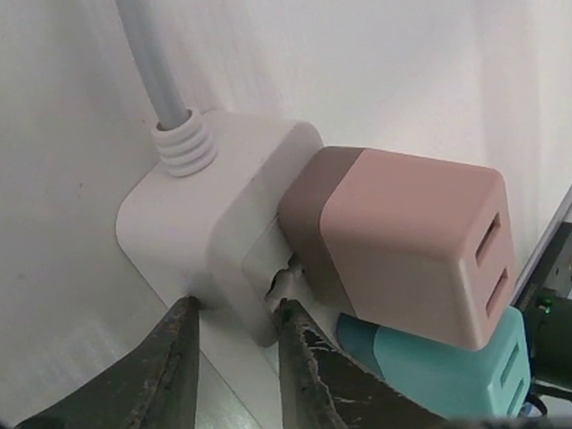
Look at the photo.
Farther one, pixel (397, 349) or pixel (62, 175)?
Between pixel (62, 175) and pixel (397, 349), the one that lies farther from the camera is pixel (397, 349).
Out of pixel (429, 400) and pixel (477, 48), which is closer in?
Of pixel (429, 400) and pixel (477, 48), the lower depth value goes to pixel (429, 400).
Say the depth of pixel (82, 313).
From where the picture was taken, pixel (82, 313) is about 13.6 cm away.
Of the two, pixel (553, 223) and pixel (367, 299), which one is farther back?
As for pixel (553, 223) and pixel (367, 299), the farther away is pixel (553, 223).
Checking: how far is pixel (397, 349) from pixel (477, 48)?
The real-world distance between pixel (397, 349) and pixel (477, 48) is approximately 18.8 cm.
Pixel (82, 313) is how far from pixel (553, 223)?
The distance of pixel (553, 223) from pixel (82, 313) is about 41.6 cm.
